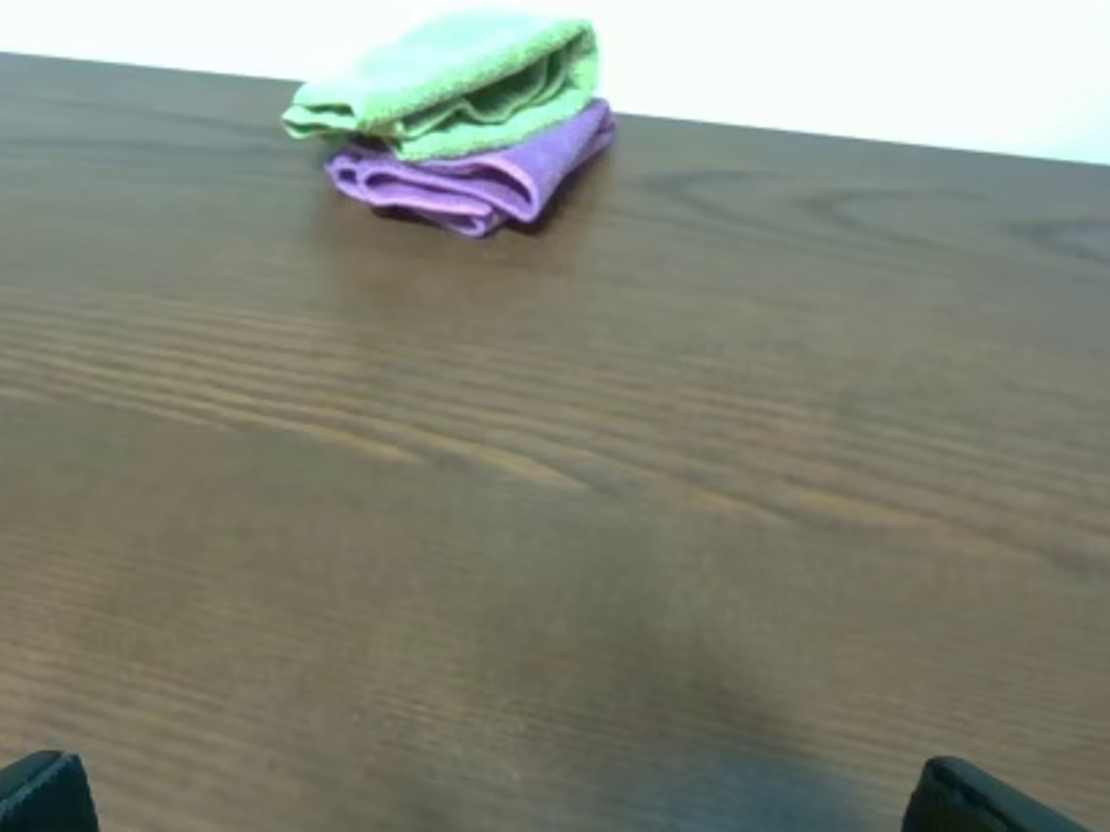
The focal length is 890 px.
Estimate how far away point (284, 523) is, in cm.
31.3
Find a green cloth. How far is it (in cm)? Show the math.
Pixel: (488, 77)
Edges: (287, 122), (598, 53)
Span in pixels = sqrt((598 - 287)^2 + (122 - 53)^2) = 319 px
Real span: about 17.0 cm
Distance = focal length * real span / span in pixels = 890 * 17.0 / 319 = 47.4 cm
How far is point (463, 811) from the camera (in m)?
0.238
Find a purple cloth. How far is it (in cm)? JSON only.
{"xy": [469, 191], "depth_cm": 43.9}
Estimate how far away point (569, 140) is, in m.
0.469
